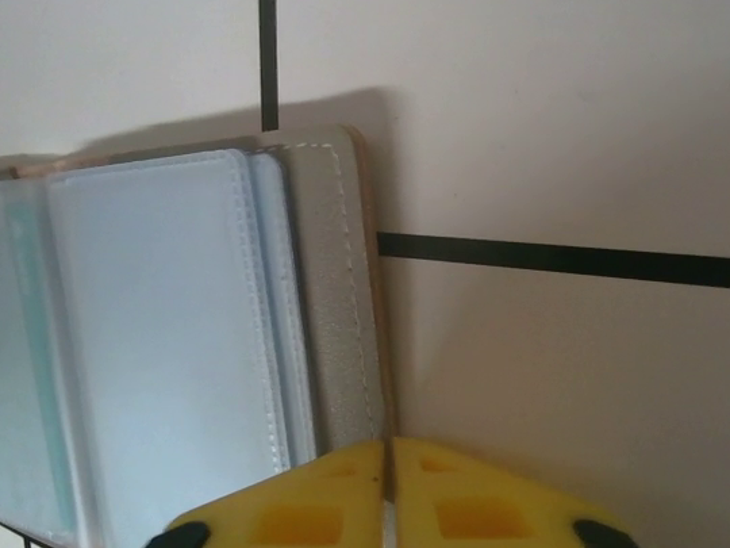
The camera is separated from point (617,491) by eight centimetres.
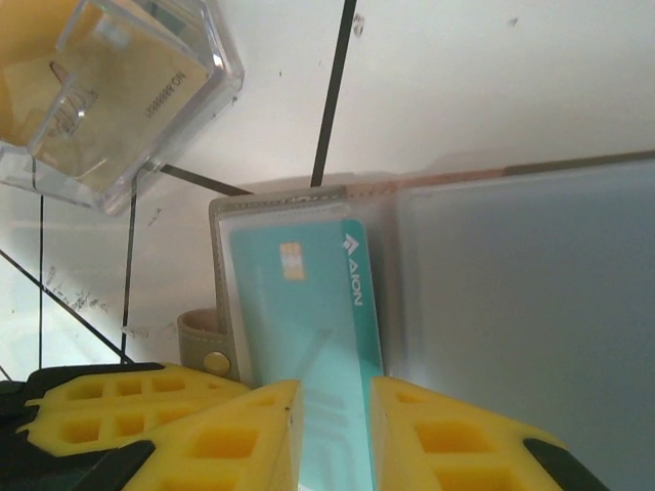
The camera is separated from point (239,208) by thirteen centimetres.
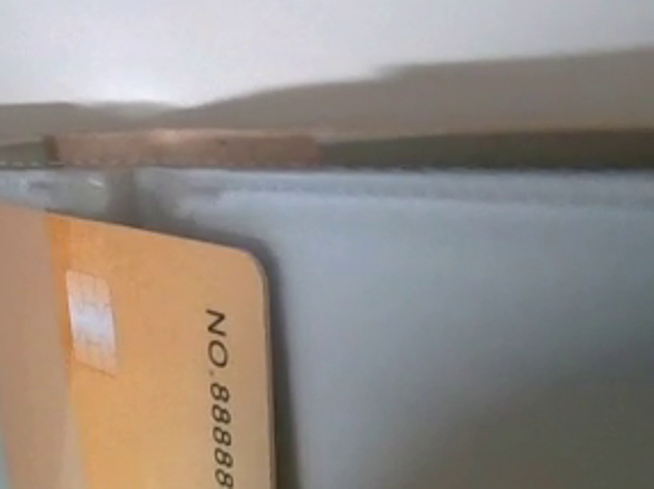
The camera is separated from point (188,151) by ten centimetres.
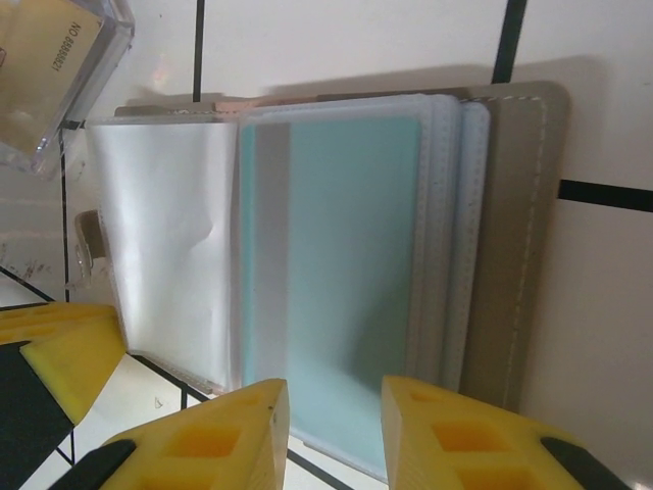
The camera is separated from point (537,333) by nine centimetres.
